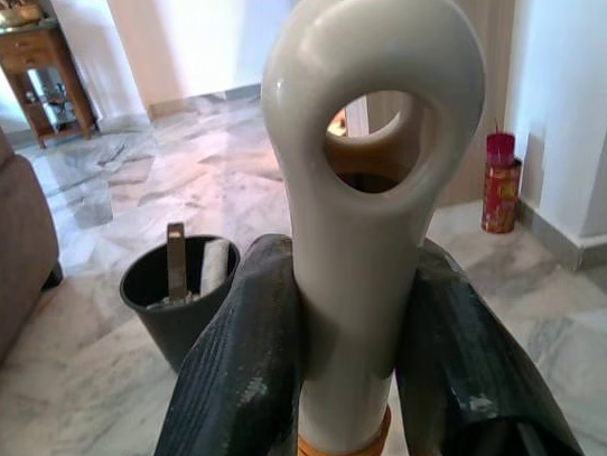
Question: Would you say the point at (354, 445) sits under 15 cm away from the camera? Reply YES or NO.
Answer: YES

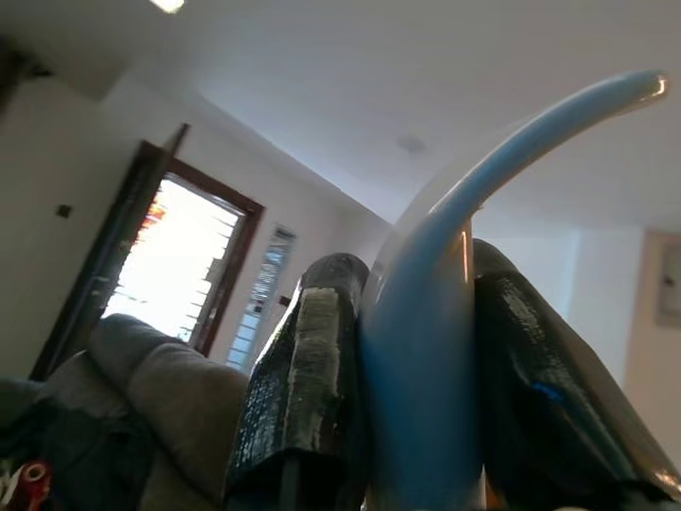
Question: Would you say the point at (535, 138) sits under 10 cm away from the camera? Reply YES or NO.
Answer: YES

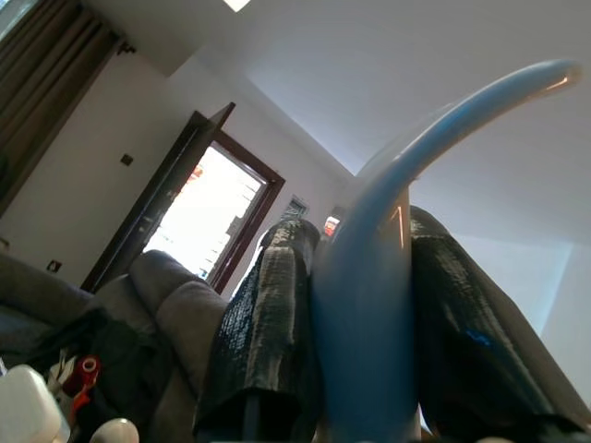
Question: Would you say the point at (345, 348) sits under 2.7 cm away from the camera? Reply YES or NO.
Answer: NO

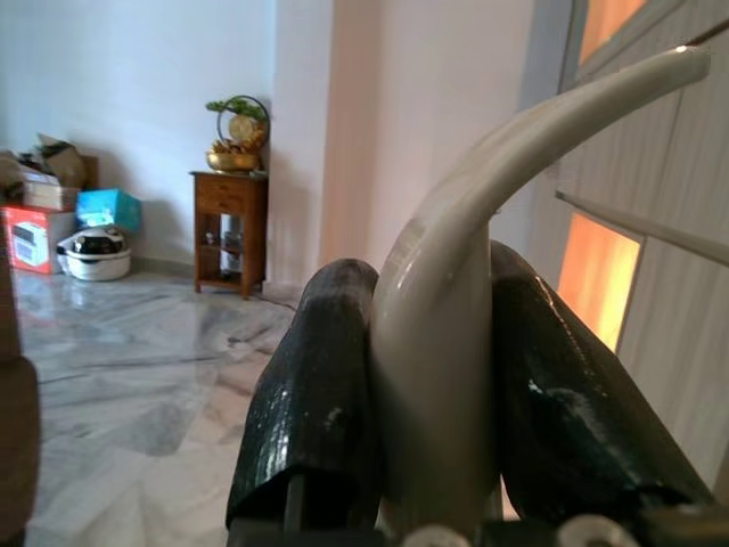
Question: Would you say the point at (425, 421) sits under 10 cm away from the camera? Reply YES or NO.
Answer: YES

